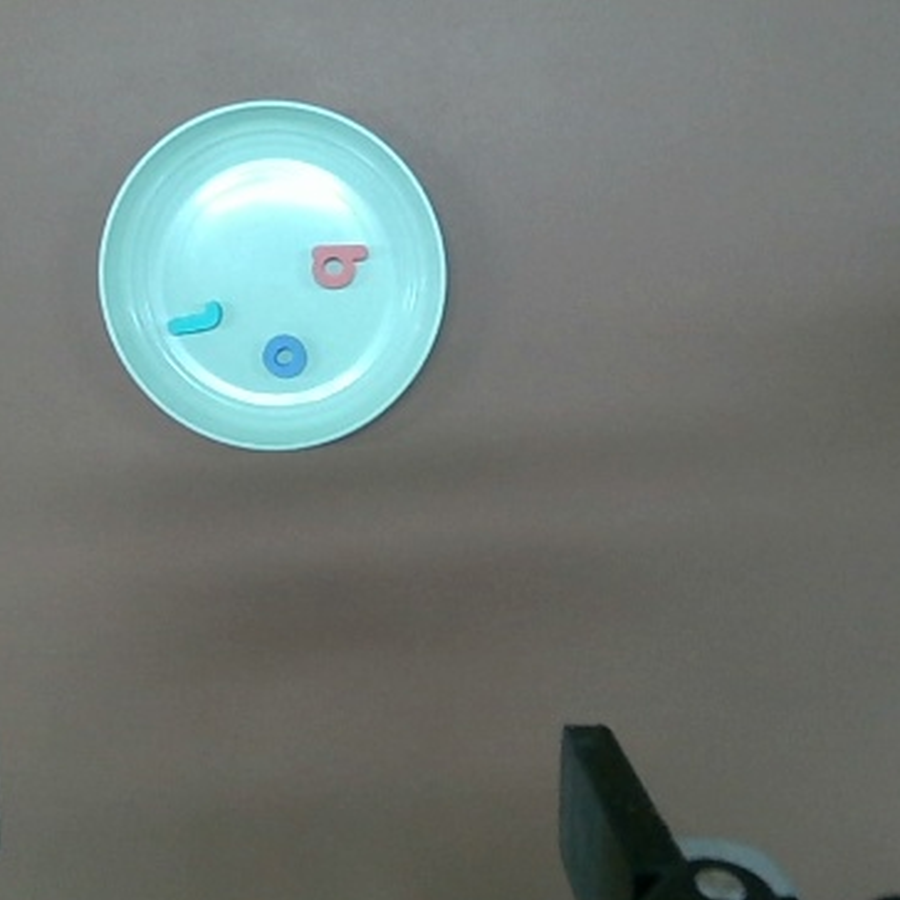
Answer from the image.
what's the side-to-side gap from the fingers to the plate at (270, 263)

My estimate is 3.2 cm to the left.

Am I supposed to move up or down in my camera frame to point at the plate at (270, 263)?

Go up.

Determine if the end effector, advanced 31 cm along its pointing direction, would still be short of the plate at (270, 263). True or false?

True

